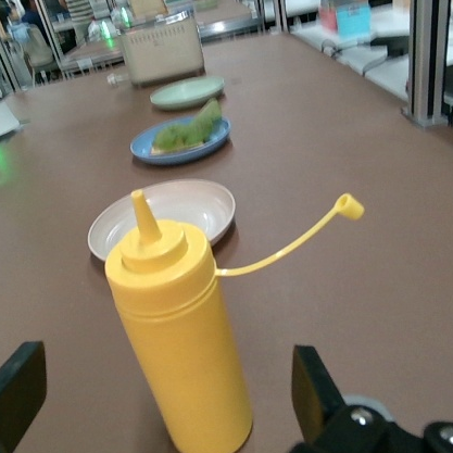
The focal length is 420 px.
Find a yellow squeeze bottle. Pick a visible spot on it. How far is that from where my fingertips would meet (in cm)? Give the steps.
Where the fingertips would meet: at (172, 353), depth ≈ 16.4 cm
Yellow squeeze bottle: at (160, 269), depth ≈ 21.8 cm
Ahead = object depth - fingertip depth = 21.8 - 16.4 = 5.4 cm
Right of the fingertips ≈ -1.0 cm
Down from the fingertips ≈ -2.4 cm
Distance = √(ahead² + right² + down²) = √(5.4² + (-1.0)² + (-2.4)²) = 6.0 cm
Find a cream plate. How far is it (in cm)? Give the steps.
Pixel: (167, 98)
Edge pixels: (152, 102), (224, 84)
Apparent size = √((224 - 152)² + (102 - 84)²) = 74 px
True size ≈ 19.3 cm
Distance = focal length · true size / apparent size = 420 · 19.3 / 74 = 109.5 cm
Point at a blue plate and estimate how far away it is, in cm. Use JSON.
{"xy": [140, 147], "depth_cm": 82.1}
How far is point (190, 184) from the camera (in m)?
0.624
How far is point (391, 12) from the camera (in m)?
1.627
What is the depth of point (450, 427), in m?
0.096
